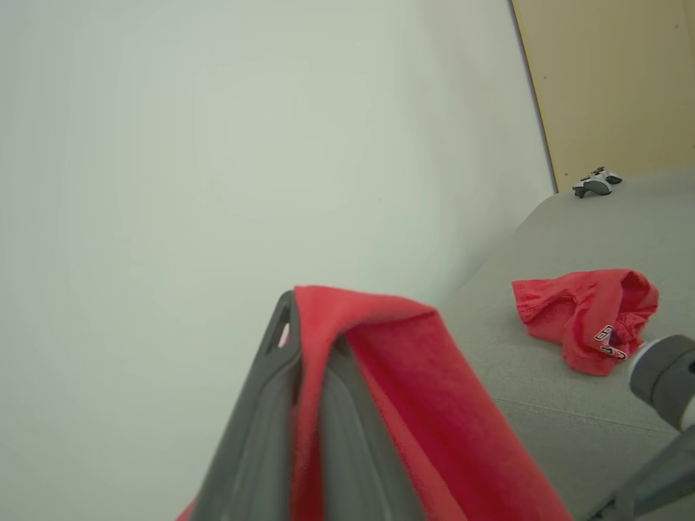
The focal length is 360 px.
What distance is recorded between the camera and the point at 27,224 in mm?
505

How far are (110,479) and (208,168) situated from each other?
62.2 cm

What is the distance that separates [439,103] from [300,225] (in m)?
0.725

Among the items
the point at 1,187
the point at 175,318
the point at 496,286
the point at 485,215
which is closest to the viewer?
the point at 1,187

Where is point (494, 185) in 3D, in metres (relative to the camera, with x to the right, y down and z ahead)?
(0.572, -0.294, 1.459)

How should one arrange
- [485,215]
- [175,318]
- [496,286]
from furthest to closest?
[485,215]
[496,286]
[175,318]

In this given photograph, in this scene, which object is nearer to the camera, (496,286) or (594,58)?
(496,286)

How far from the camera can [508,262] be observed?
945 millimetres

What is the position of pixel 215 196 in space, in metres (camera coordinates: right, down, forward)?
(-0.281, -0.136, 0.724)

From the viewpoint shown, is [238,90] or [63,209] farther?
[238,90]

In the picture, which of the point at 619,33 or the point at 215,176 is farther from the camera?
the point at 619,33

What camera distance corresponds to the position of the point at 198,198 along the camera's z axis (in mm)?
699

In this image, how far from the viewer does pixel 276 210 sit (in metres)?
0.817

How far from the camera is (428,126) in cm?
119.7

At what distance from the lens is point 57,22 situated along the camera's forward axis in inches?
21.54

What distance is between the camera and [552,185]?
181.7cm

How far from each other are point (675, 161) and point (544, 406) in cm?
165.1

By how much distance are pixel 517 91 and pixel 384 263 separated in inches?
45.15

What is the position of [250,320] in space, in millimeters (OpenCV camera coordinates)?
(-218, 135, 760)

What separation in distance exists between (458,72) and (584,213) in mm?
680

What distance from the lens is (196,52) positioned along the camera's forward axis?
708mm

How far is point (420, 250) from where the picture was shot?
3.764ft

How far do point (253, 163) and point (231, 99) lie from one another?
0.466ft
